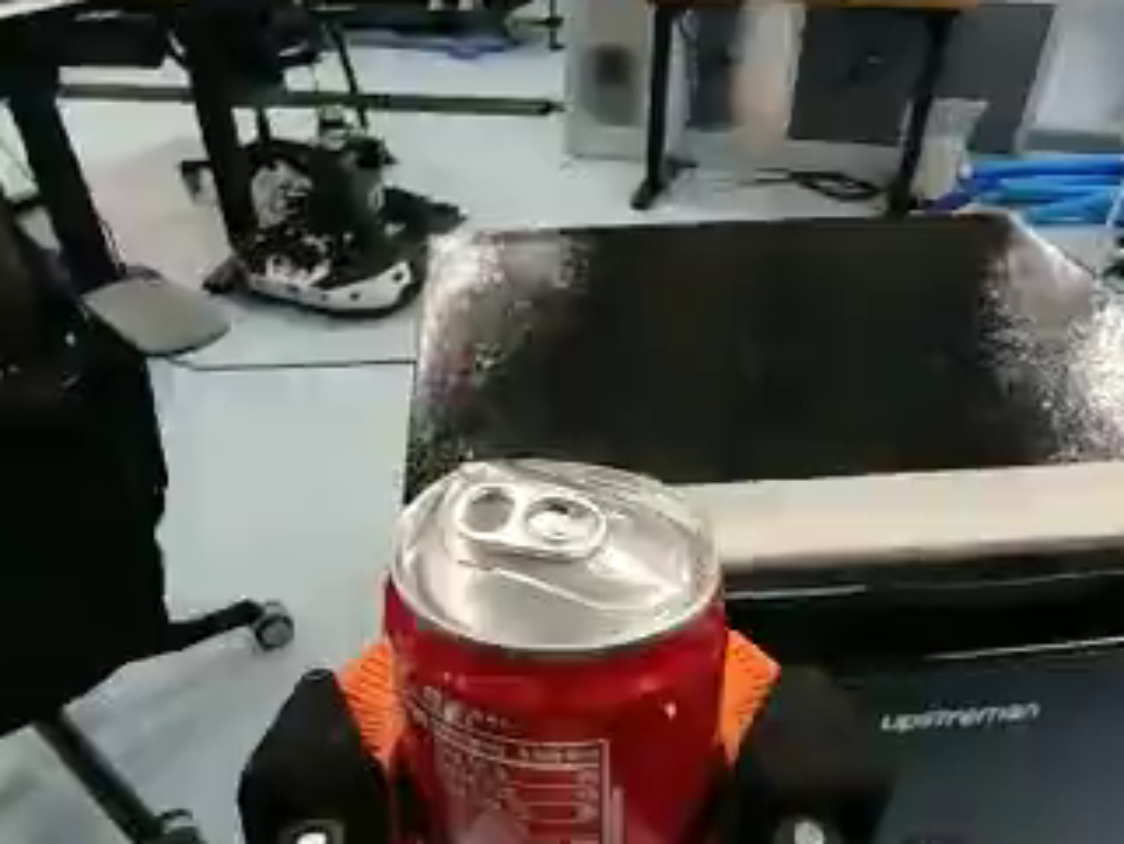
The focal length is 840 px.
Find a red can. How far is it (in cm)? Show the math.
Pixel: (547, 814)
Edges: (407, 763), (716, 763)
Size in the image = 716 - 407 = 309 px
True size ~ 5.0 cm
Distance from the camera = focal length * true size / size in the image = 840 * 5.0 / 309 = 13.6 cm
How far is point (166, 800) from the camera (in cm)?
112.1
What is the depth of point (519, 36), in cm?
580.0
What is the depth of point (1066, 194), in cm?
289.1
